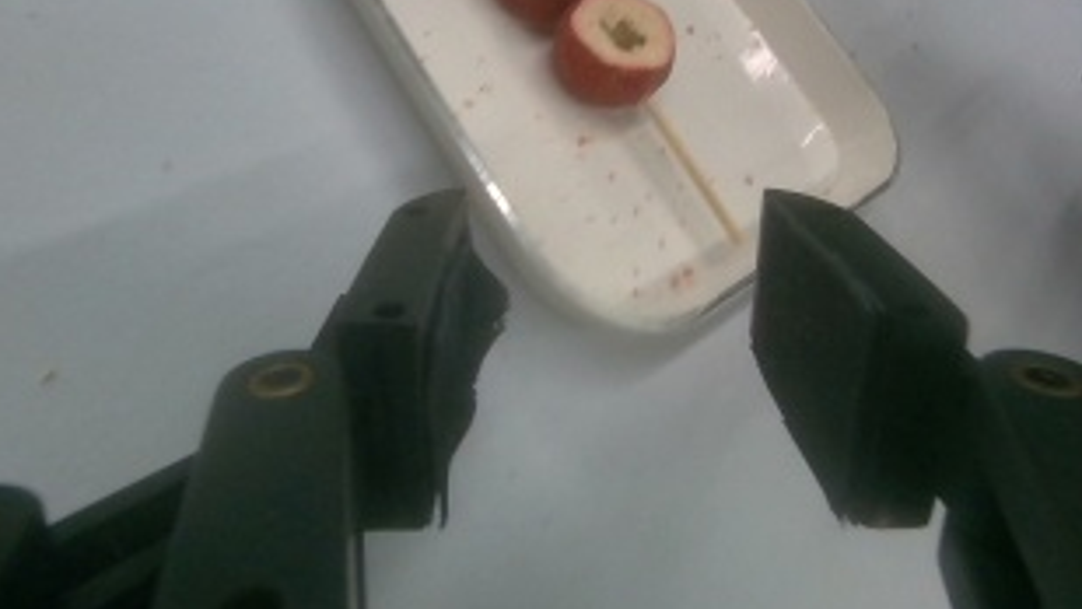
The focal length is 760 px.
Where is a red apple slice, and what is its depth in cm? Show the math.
Location: (614, 36)
Edge pixels: (555, 45), (674, 45)
Span in pixels = 674 - 555 = 119 px
True span ~ 3.1 cm
Distance from the camera = focal length * true span / span in pixels = 760 * 3.1 / 119 = 19.8 cm
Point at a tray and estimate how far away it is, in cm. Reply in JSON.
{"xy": [593, 208], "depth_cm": 18.5}
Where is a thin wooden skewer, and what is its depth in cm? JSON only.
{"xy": [656, 110], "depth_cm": 21.1}
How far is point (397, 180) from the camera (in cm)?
16.6
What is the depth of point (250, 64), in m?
0.163
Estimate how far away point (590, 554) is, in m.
0.146
